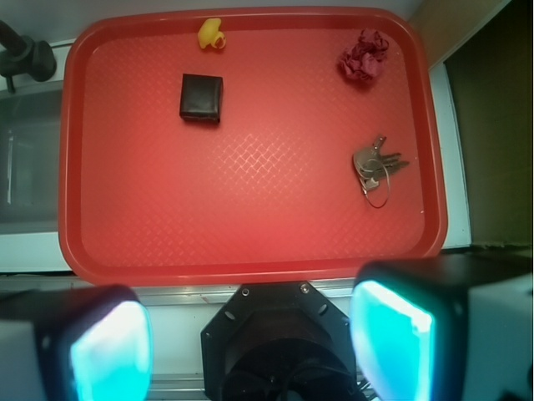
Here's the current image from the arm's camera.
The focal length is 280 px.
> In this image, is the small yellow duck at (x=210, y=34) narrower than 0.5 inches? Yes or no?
no
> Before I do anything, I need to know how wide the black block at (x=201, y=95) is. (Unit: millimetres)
41 millimetres
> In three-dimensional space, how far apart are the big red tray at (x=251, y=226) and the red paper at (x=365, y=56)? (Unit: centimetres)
21.2 centimetres
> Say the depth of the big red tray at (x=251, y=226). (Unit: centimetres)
29.5 centimetres
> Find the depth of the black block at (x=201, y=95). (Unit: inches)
11.2 inches
